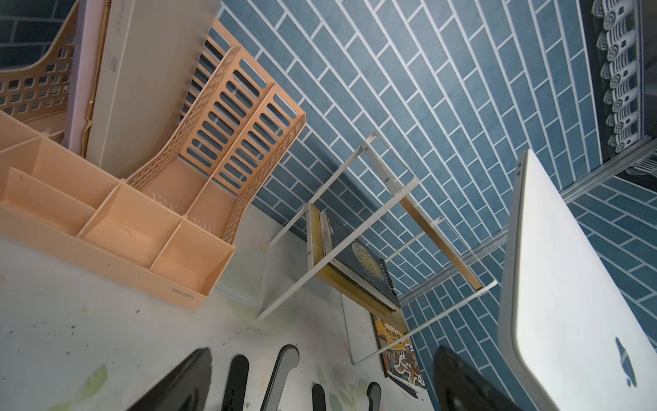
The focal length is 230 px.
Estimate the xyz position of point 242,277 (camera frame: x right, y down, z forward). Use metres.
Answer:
(-0.157, 0.116, 0.450)

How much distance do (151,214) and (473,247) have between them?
97.9 cm

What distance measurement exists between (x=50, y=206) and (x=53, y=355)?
0.486 feet

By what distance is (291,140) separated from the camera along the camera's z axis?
0.44 m

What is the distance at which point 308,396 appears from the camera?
1.328ft

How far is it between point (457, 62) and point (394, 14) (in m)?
0.19

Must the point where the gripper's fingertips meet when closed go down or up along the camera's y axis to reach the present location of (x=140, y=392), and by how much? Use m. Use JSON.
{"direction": "down", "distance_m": 0.135}

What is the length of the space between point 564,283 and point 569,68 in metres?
0.71

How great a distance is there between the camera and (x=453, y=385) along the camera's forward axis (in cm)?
7.6

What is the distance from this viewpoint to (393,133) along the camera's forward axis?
602mm

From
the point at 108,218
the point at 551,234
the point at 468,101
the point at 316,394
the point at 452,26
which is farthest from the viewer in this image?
the point at 468,101

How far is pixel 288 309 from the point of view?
49.1 centimetres

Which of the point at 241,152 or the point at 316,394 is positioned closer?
the point at 316,394

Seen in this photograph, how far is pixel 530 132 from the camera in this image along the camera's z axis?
644 mm

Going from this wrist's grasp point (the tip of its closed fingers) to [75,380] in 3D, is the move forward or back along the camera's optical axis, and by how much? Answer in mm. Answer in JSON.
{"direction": "forward", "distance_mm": 131}

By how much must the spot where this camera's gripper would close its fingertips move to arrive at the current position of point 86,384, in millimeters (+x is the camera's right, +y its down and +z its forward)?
(-239, 110, 135)

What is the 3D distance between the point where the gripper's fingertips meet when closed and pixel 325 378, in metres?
0.44

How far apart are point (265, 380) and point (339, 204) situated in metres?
0.46

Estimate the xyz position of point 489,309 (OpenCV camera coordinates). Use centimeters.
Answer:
(55.4, 29.4, 76.3)

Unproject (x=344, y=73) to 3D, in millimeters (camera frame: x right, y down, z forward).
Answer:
(49, -296, 516)

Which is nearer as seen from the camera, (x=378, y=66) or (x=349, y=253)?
(x=349, y=253)

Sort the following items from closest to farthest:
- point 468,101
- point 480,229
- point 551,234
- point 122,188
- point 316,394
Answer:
point 551,234, point 122,188, point 316,394, point 468,101, point 480,229

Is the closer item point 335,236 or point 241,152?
point 335,236

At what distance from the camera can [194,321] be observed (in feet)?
1.11

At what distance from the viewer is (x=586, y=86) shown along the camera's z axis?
589 mm

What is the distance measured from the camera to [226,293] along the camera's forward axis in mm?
406

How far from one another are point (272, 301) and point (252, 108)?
37.2cm
